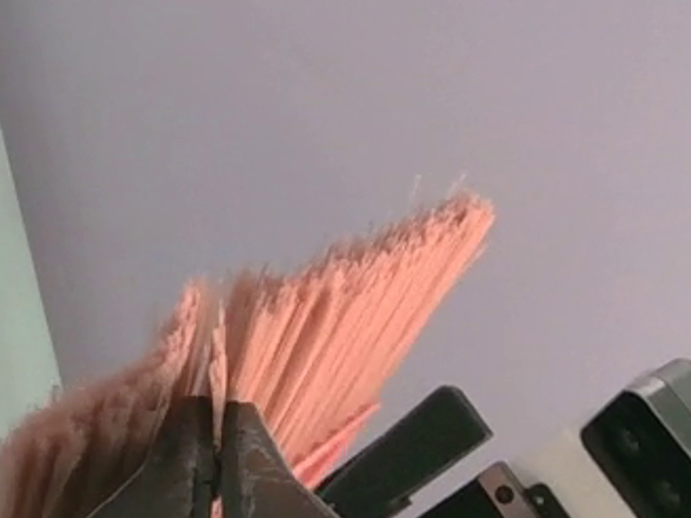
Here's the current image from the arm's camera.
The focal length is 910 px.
How far from the camera would you say the point at x=226, y=87 is?
[A] 2443 mm
[B] 791 mm
[C] 1390 mm
Answer:
B
How much distance separates the camera from the point at x=687, y=464?
[A] 872 mm
[B] 398 mm
[C] 589 mm
[D] 269 mm
Answer:
D
In this picture, how far from the camera is the point at x=555, y=104?
[A] 1206 mm
[B] 1979 mm
[C] 3249 mm
[D] 735 mm
Answer:
D
Is the point at x=599, y=394 at less than 300 mm from the camera?
[A] Yes
[B] No
Answer:
B
What is the depth value of the point at x=279, y=384?
[A] 843 mm
[B] 473 mm
[C] 265 mm
[D] 149 mm
Answer:
D
How much distance separates the camera from the point at x=60, y=487?
[A] 196 mm
[B] 73 mm
[C] 120 mm
Answer:
C
300 mm — is the point at x=249, y=321 closer than that to the camera?
[A] Yes
[B] No
Answer:
A
Any idea how far the point at x=279, y=384 is from the point at x=687, y=464?
[A] 166 mm
[B] 117 mm
Answer:
A
